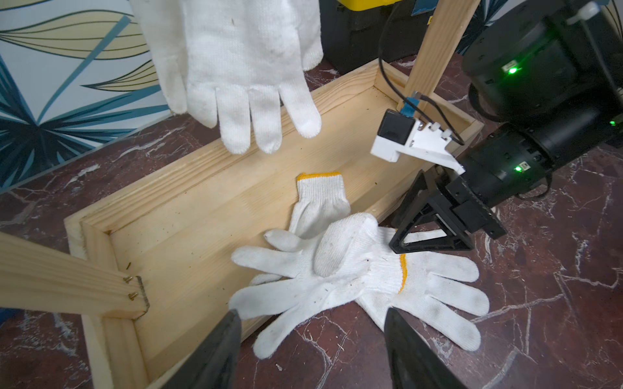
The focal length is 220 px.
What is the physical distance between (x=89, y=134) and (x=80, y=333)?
0.333 metres

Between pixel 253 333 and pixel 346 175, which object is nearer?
pixel 253 333

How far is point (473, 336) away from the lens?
0.823ft

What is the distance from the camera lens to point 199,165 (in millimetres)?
330

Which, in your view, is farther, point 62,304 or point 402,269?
point 402,269

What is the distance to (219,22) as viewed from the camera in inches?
5.92

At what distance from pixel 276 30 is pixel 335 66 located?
1.378ft

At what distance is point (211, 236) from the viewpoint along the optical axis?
1.016ft

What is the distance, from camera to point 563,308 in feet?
0.888

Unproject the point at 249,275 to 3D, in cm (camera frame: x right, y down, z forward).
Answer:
(-8.1, 9.9, 28.4)

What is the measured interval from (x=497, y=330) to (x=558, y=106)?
0.779 ft

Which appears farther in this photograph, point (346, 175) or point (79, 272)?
point (346, 175)

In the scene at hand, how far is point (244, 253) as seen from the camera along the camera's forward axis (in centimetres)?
23.4

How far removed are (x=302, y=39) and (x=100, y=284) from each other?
287mm

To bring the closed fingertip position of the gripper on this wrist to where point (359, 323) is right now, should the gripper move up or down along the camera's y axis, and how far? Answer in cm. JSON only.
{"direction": "down", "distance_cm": 9.6}

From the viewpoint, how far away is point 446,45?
1.051 ft

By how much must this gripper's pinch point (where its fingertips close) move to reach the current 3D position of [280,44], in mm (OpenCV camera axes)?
(-22, -150, 60)

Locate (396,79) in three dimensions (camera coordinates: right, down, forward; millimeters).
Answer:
(168, -212, 431)

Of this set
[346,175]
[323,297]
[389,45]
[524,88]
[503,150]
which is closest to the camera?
[524,88]

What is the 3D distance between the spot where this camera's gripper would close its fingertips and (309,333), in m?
0.193

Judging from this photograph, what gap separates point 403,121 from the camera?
209mm

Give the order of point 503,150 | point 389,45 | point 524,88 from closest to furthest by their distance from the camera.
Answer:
point 524,88
point 503,150
point 389,45

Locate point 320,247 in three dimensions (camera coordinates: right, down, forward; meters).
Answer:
(0.010, 0.056, 0.243)

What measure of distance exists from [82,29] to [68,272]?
0.351 meters

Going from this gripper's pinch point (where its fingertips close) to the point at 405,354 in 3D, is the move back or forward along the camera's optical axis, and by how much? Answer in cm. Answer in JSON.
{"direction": "back", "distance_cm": 2.3}

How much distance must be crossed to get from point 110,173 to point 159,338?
282 mm

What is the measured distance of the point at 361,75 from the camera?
43.7 centimetres
